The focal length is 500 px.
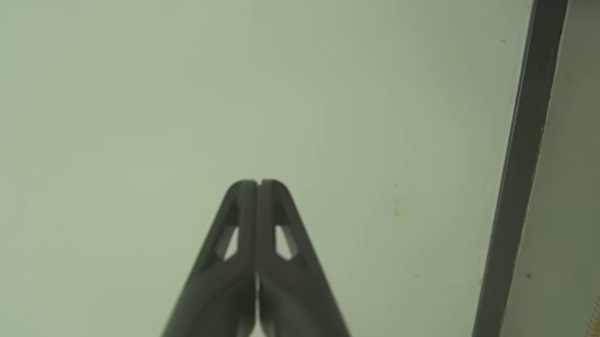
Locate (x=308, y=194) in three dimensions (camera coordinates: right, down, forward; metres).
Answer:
(0.011, 0.036, 0.701)

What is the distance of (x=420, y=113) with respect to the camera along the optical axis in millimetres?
687

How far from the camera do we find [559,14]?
661 mm

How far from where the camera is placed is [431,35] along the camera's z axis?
646 millimetres

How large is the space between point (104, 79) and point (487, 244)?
0.616m

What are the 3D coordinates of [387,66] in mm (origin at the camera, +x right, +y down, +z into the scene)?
(113, -132, 651)

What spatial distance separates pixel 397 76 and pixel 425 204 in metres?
0.206

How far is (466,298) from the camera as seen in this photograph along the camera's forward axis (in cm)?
84.1

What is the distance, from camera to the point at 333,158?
2.261 feet

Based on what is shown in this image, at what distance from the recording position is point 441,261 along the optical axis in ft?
2.617

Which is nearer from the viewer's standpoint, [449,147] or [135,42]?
[135,42]

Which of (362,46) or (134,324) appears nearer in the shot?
(362,46)

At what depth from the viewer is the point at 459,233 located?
781mm

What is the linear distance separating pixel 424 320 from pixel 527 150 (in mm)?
326

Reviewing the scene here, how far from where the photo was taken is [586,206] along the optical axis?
0.653 m

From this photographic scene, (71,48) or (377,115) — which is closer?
(71,48)

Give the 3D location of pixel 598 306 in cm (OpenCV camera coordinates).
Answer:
(26.7, 12.4, 44.7)

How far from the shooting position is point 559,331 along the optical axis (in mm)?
712

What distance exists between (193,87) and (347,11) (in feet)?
0.683

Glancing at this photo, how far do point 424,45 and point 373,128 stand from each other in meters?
0.124

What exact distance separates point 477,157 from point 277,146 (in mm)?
296
